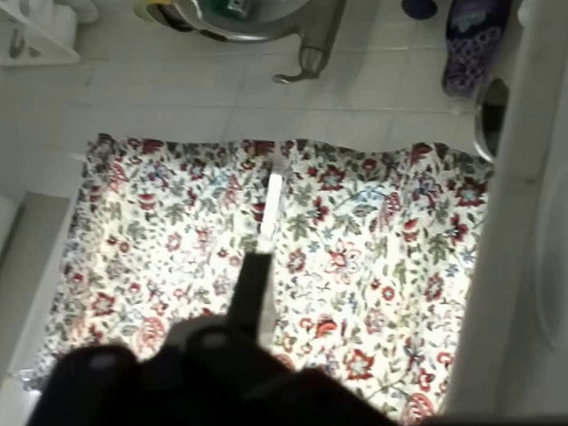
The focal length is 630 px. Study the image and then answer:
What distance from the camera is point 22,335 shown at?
1.367 m

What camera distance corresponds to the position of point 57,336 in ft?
4.126

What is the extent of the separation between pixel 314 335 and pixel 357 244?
14.8cm

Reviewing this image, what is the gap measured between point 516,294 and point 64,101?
1.537 meters

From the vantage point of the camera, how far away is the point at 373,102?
1.041 meters

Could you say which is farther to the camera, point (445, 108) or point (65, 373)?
point (445, 108)

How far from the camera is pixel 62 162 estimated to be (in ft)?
4.895

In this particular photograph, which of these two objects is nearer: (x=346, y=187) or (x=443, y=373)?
(x=443, y=373)

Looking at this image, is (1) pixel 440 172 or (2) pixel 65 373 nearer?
(2) pixel 65 373

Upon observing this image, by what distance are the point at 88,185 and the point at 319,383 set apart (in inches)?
50.09

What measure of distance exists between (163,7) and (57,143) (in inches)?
18.03

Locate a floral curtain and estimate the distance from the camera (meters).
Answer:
(357,272), 0.914 meters

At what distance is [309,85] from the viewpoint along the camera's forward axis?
3.702 feet

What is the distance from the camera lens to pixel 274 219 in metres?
1.022

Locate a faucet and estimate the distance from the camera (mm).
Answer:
(314, 21), 1056 mm

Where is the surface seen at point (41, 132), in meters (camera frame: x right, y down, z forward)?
(-0.582, -0.194, 1.563)

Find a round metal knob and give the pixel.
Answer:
[491, 118]

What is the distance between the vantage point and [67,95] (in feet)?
5.061

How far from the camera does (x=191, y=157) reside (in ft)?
3.853

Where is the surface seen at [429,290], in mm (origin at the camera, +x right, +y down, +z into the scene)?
(193, 103, 829)
